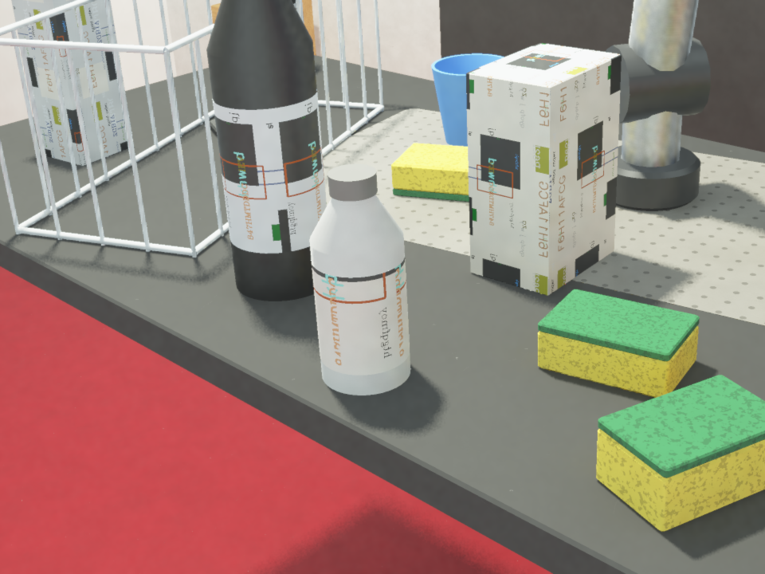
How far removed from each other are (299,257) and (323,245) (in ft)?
0.51

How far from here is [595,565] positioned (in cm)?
57.6

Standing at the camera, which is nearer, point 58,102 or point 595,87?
point 595,87

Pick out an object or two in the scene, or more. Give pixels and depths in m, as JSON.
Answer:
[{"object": "bottle", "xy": [360, 287], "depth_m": 0.689}, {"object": "sponge", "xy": [618, 343], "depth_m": 0.698}]

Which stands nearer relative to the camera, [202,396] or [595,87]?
[595,87]

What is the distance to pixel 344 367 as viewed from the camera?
717 millimetres

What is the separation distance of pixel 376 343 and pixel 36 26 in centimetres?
60.2

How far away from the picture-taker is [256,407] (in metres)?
0.77

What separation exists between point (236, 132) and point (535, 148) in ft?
0.69

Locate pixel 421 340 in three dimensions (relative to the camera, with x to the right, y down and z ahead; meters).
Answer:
(0.027, 0.037, 0.784)

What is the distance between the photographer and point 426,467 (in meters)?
0.65

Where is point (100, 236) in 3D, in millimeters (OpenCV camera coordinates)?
(-242, -43, 963)

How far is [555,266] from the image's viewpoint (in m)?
0.83

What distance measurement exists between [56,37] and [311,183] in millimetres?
416

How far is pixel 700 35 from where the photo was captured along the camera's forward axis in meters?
1.46

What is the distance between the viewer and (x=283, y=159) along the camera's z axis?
80.4 centimetres

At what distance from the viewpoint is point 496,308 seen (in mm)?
820

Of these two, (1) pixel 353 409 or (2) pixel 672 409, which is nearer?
(2) pixel 672 409
